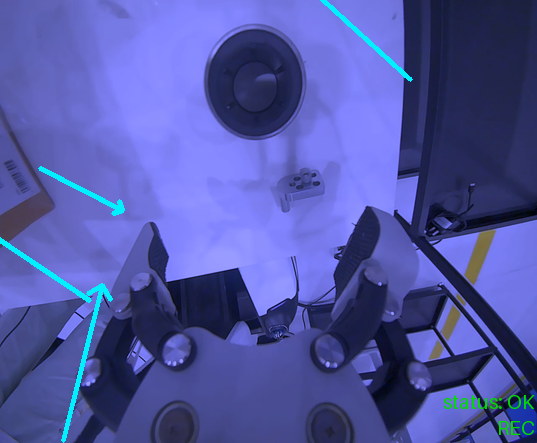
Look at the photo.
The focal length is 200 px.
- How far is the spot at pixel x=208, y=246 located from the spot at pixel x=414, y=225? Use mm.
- 474mm.
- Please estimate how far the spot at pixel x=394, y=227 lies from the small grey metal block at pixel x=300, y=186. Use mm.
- 104mm.
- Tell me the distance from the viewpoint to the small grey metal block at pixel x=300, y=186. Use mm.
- 182mm.
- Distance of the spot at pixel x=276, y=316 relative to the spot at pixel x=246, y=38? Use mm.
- 730mm.
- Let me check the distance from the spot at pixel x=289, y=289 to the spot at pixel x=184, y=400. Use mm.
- 645mm.
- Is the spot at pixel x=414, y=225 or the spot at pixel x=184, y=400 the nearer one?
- The spot at pixel x=184, y=400.
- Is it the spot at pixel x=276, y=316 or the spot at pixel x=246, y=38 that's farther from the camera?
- The spot at pixel x=276, y=316.
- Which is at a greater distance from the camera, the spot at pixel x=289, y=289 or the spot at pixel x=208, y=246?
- The spot at pixel x=289, y=289.
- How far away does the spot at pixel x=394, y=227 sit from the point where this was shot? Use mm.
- 85mm.
